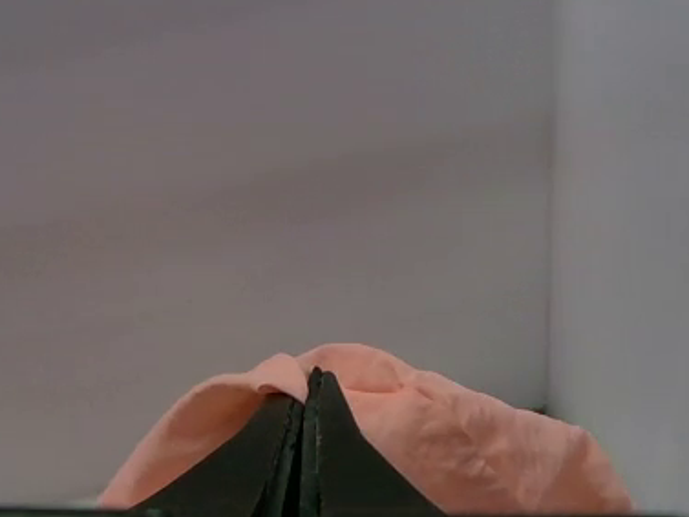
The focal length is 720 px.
What distance separates the spot at pixel x=61, y=59 from the camera?
Options: 96.8 cm | 59.4 cm | 157.6 cm
Answer: 59.4 cm
the spot at pixel x=649, y=448 further than 100 cm from cam
Options: No | Yes
Answer: No
what is distance of the spot at pixel x=578, y=4 to the camera
Options: 17.9 cm | 32.8 cm | 59.9 cm
Answer: 59.9 cm
Tell me the distance between the spot at pixel x=578, y=4 and the spot at pixel x=203, y=172.
Options: 35.1 cm | 21.8 cm | 13.5 cm | 56.5 cm
Answer: 35.1 cm
distance camera the spot at pixel x=203, y=172
Options: 36.8 cm | 66.1 cm
Answer: 66.1 cm
How far away does the spot at pixel x=207, y=46 sit from the point where this was shot?
Options: 60.9 cm | 41.3 cm
Answer: 60.9 cm
